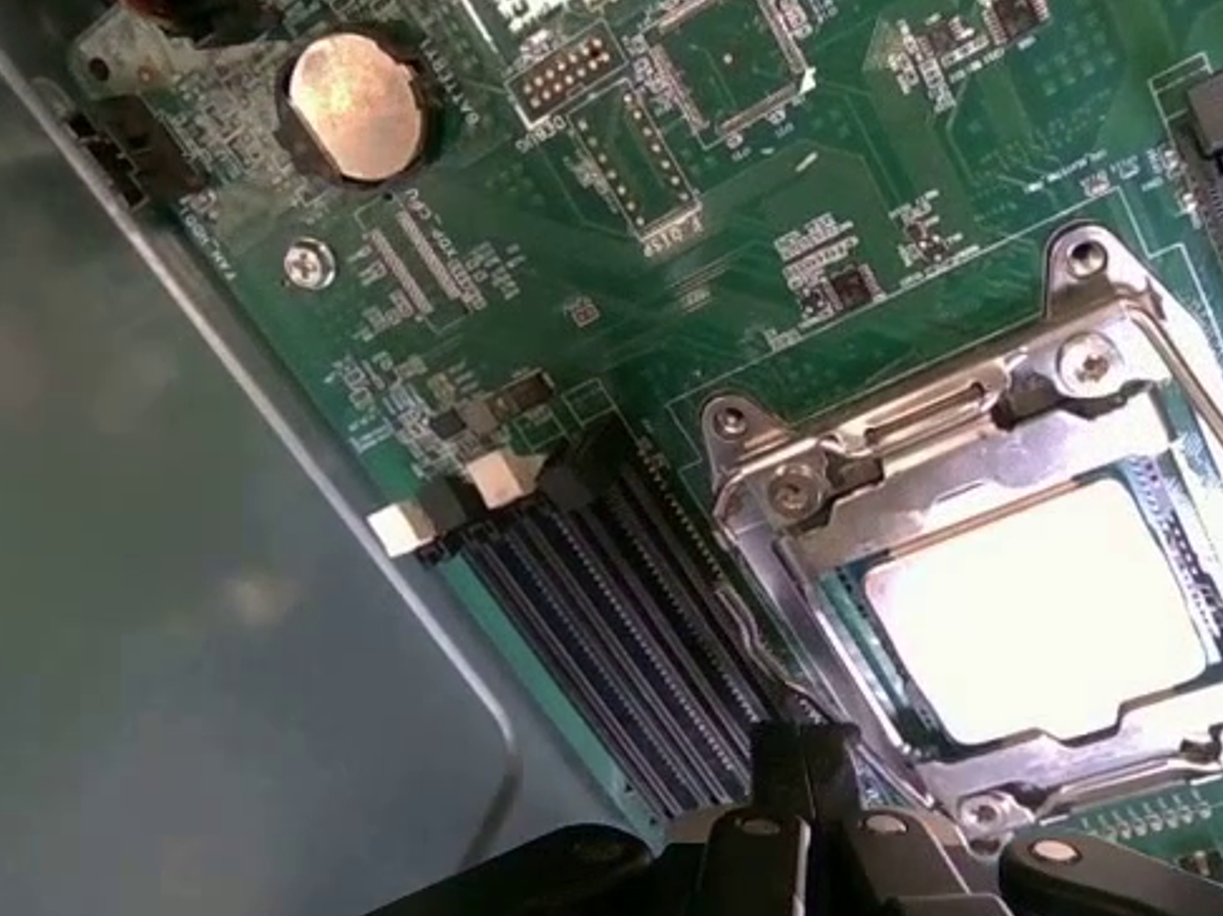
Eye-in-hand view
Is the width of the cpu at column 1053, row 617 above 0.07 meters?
nope
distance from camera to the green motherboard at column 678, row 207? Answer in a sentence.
Relative to the camera, the green motherboard at column 678, row 207 sits at a depth of 14.1 centimeters.
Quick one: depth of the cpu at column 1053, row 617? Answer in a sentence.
In this image, the depth of the cpu at column 1053, row 617 is roughly 15.0 centimeters.
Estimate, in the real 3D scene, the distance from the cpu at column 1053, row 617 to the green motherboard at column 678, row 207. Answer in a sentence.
Going straight from the cpu at column 1053, row 617 to the green motherboard at column 678, row 207 covers 8.3 centimeters.
